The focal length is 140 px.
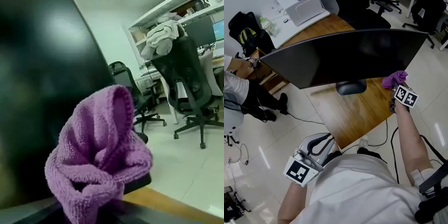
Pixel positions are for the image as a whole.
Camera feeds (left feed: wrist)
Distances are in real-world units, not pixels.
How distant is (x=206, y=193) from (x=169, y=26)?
122.6cm

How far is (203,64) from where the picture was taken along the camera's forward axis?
113.2 centimetres

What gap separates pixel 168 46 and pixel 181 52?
0.420ft

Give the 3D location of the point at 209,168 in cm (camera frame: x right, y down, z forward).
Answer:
(80.5, 42.4, 96.9)

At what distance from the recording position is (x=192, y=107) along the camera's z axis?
3.916 feet

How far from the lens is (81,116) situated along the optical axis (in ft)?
0.316

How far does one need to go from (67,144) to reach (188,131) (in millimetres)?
1760

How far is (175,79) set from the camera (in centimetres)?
125.8

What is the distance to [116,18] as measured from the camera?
2667mm

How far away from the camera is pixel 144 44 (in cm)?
277.1

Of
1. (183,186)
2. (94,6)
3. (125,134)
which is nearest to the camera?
(125,134)

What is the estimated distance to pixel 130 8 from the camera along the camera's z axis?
2.981 metres

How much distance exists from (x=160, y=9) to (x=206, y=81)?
1.882m

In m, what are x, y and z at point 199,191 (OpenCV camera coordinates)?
(0.644, 0.533, 0.824)

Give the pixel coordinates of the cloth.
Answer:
[95,160]

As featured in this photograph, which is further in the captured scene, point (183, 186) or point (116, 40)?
point (116, 40)

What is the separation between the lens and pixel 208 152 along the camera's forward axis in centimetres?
113.5

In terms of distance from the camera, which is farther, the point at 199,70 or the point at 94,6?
the point at 94,6
